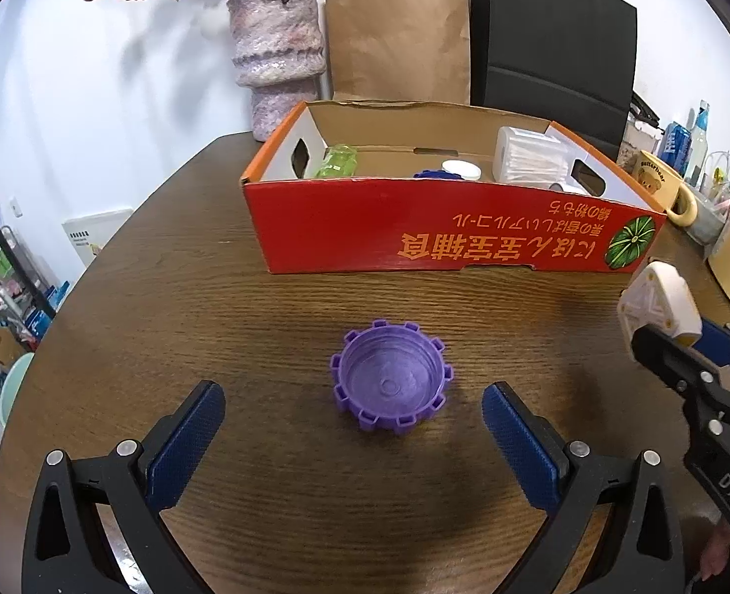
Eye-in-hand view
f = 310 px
In this picture, how far from the camera is the spot at pixel (189, 178)?
=> 330mm
How much more distant than the spot at pixel (188, 458) is the spot at pixel (321, 256)?
=> 118mm
Report the depth value at the spot at pixel (320, 218).
=> 165mm
Which is farther out, the spot at pixel (359, 482) or the spot at pixel (149, 85)?
=> the spot at pixel (149, 85)
In this picture, how far from the camera is the spot at pixel (430, 471)?
=> 117mm
What's the straight distance from the spot at pixel (320, 218) over to the spot at pixel (430, 471)?
=> 140mm
